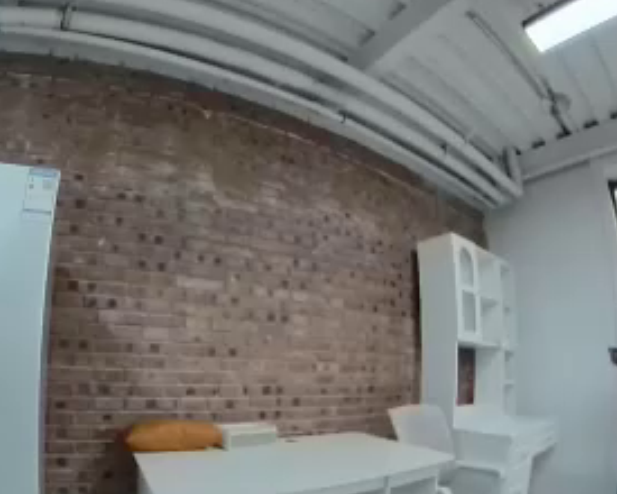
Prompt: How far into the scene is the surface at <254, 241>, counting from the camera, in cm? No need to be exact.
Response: 166

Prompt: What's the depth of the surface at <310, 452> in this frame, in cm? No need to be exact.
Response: 121

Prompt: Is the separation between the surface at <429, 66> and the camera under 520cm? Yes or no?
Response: Yes.

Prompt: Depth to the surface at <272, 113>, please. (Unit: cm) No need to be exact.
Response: 202

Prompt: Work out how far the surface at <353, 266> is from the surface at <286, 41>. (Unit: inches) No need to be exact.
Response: 47

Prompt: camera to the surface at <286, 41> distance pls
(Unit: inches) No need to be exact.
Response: 62

